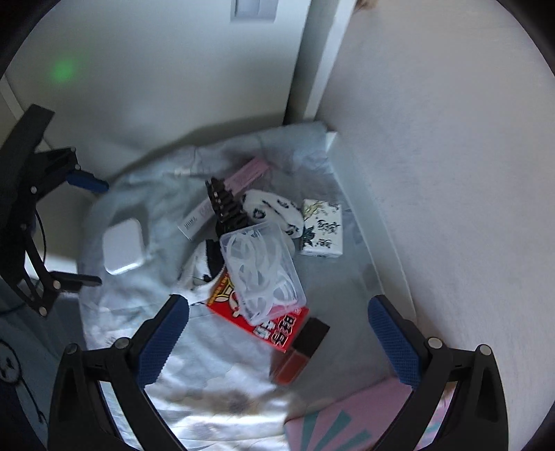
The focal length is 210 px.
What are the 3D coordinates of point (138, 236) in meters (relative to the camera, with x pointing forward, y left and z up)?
(0.204, 0.158, -0.004)

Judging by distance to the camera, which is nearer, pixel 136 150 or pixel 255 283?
pixel 255 283

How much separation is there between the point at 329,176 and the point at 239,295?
19.2cm

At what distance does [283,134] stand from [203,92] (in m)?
0.113

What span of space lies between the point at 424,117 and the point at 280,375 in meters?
0.262

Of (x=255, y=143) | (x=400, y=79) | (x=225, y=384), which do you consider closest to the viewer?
(x=400, y=79)

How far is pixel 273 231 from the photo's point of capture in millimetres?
180

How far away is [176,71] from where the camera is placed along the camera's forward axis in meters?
0.158

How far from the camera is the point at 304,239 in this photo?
218 millimetres

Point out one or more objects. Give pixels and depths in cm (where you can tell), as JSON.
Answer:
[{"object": "clear box", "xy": [262, 267]}, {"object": "red packet", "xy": [263, 321], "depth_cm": 17.1}]

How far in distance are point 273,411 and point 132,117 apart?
0.367 m

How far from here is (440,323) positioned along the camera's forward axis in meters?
0.147

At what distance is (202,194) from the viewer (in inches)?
9.52

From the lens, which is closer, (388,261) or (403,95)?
(403,95)

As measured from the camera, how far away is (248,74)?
0.200 m

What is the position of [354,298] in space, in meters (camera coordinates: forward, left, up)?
(0.222, -0.086, -0.073)

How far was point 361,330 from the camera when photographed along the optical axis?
8.23 inches

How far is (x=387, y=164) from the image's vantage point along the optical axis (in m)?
0.182
